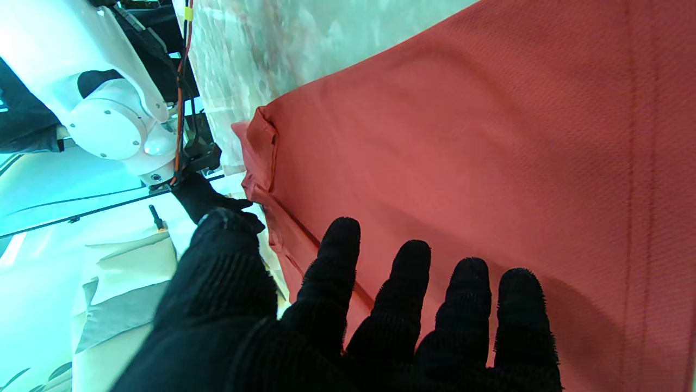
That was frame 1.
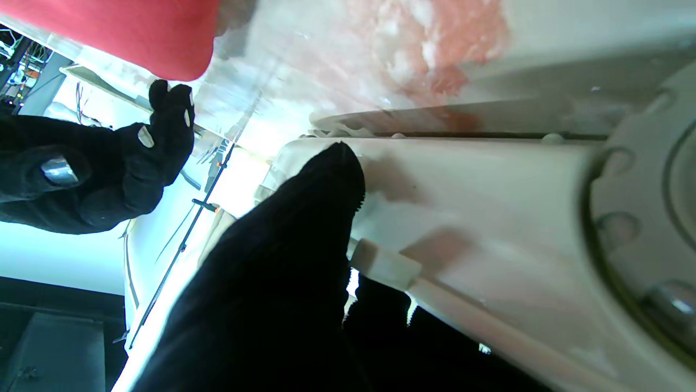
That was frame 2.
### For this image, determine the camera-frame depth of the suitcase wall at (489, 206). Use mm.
93mm

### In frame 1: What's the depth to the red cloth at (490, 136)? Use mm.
146mm

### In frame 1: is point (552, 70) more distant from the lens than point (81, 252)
no

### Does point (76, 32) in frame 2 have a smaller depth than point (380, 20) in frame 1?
yes

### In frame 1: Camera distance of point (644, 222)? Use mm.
107mm

